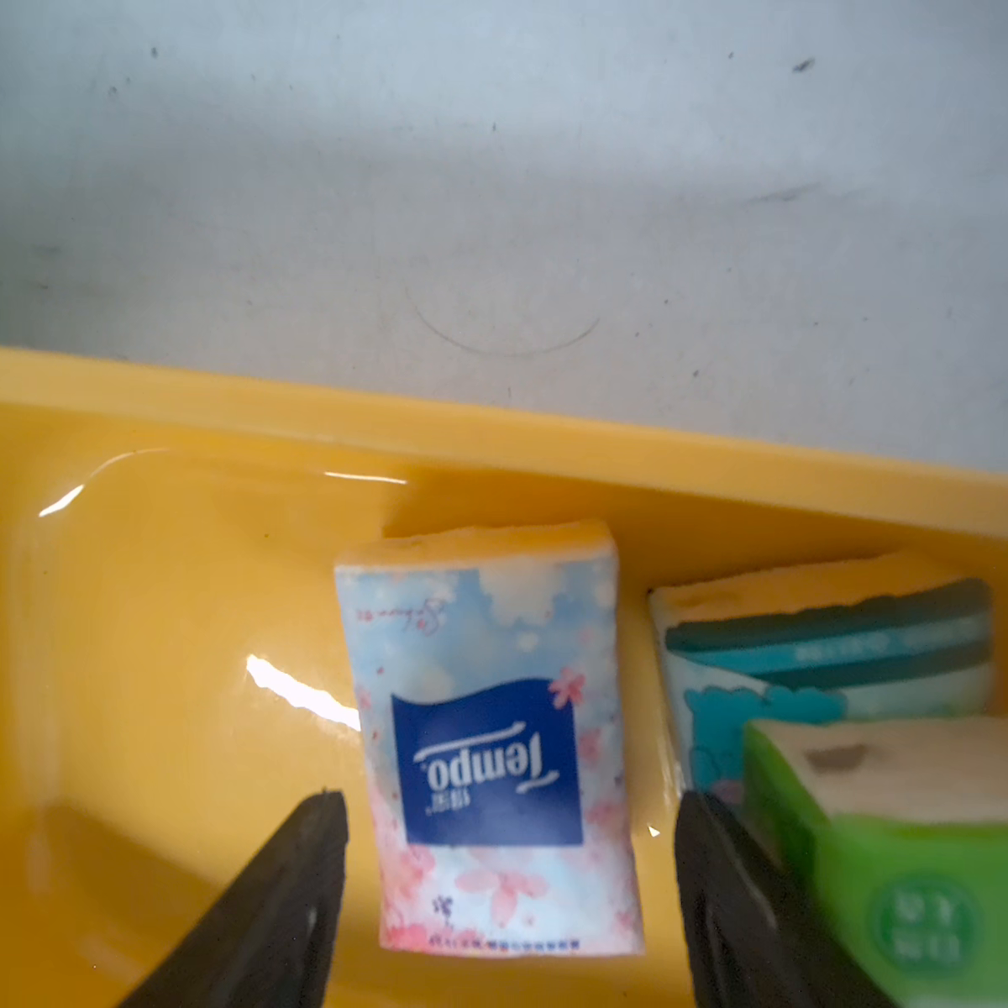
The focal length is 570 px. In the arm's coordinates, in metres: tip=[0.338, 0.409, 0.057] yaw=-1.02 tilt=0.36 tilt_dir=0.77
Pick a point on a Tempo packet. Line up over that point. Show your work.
Tempo packet: at (486, 740)
Going straight down, the gripper lands at: (517, 821)
Gap right in the picture ≈ -0.006 m
Gap up in the picture ≈ 0.014 m
Picture right, in the arm's axes = (cos(yaw), sin(yaw)) = (cos(-1.02), sin(-1.02)) = (0.523, -0.852)
Picture up, in the arm's axes = (-sin(yaw), cos(yaw)) = (0.852, 0.523)
Move = gap right * picture right + gap up * picture up = -0.006 * (0.523, -0.852) + 0.014 * (0.852, 0.523) = (0.009, 0.012) m
Goal = tip + move = (0.338, 0.409) + (0.009, 0.012) = (0.347, 0.421) m
Length of the move = sqrt(0.009^2 + 0.012^2) = 0.015 m
Lined up before moving (within 0.02 m)? 0.015 < 0.02, so yes
